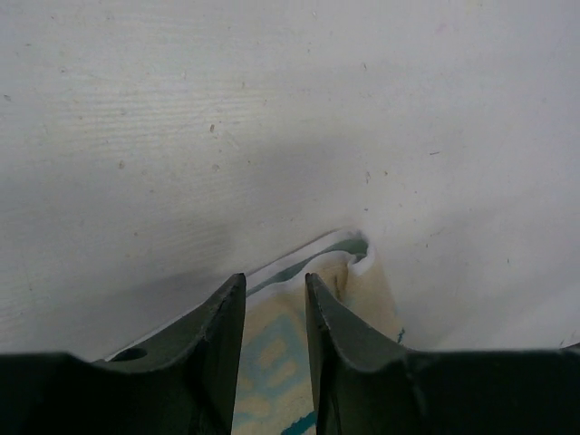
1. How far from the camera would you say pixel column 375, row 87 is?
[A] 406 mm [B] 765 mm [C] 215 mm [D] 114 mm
[C] 215 mm
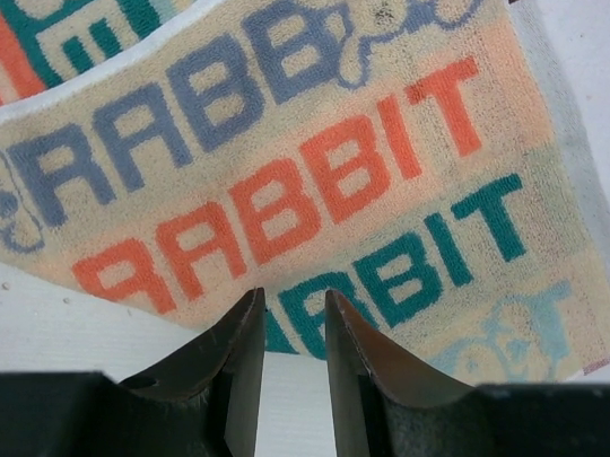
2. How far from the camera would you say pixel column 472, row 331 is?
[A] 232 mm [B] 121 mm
[A] 232 mm
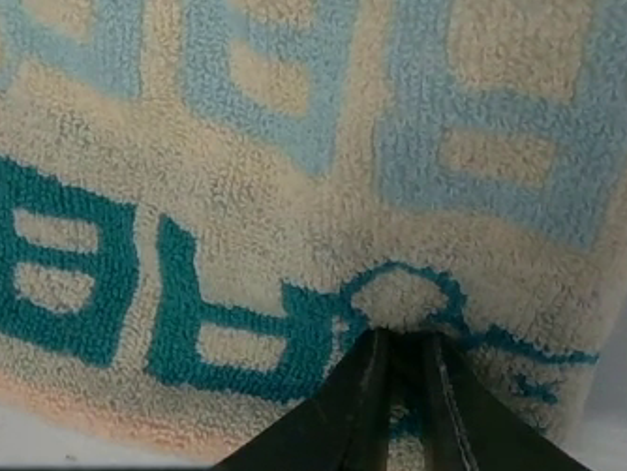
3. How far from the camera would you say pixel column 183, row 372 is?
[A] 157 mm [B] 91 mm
[A] 157 mm
